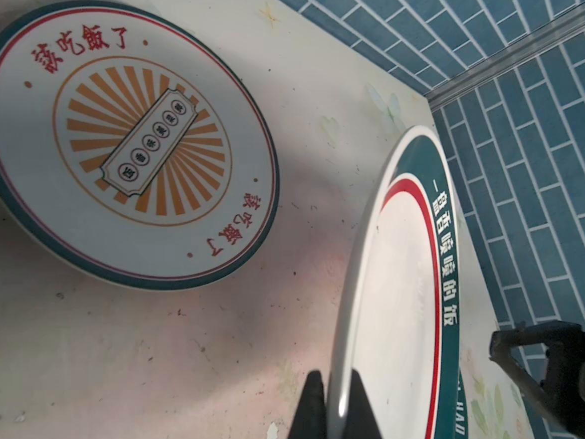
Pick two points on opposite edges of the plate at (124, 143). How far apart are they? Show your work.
Physical span ≈ 17.4 cm
Edges: (34, 236), (215, 54)
Apparent span = √((215 − 34)² + (236 − 54)²) = 257 px
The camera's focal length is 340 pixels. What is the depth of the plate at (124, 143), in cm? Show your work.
Distance = focal length × physical span / apparent span = 340 × 17.4 / 257 = 23.0 cm
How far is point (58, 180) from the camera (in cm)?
18.0
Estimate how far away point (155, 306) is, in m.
0.201
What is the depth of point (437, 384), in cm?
19.9
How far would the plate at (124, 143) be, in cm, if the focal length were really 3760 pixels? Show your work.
Distance = focal length × physical span / apparent span = 3760 × 17.4 / 257 = 254.6 cm
